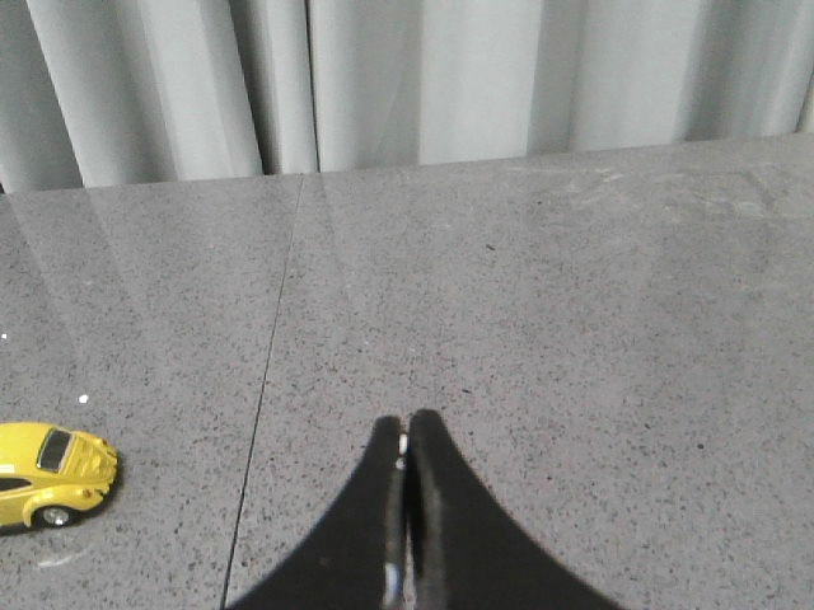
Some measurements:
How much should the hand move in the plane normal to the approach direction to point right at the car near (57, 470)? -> Left 169 mm and down 116 mm
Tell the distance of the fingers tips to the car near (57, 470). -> Around 256 mm
